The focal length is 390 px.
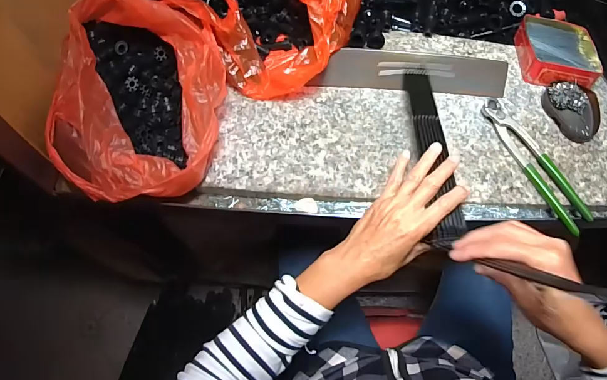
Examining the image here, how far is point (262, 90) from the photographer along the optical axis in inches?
18.78

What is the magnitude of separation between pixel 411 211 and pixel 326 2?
0.855 feet

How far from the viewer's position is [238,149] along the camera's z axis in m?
0.452

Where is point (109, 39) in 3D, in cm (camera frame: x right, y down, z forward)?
(-28.4, -19.8, 46.6)

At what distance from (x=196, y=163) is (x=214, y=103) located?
0.251 ft

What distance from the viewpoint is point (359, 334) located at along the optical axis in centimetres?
56.4

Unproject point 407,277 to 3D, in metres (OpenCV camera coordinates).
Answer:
(0.285, 0.249, 1.040)

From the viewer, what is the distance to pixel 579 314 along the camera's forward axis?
0.762 ft

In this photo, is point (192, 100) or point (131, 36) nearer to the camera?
point (192, 100)

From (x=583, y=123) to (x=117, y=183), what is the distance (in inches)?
23.78

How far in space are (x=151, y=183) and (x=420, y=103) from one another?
32.0 cm

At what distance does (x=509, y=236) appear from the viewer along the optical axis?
26.2 cm

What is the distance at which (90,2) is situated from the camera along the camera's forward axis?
1.324 feet

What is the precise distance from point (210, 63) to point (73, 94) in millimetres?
180

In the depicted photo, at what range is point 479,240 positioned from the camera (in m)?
0.277

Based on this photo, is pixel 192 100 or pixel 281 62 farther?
pixel 281 62

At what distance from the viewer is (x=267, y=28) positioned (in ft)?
1.634

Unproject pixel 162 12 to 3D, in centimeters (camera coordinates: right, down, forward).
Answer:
(-17.3, -19.7, 39.4)

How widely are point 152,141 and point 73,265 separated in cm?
92.1

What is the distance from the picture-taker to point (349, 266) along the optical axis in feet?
1.202
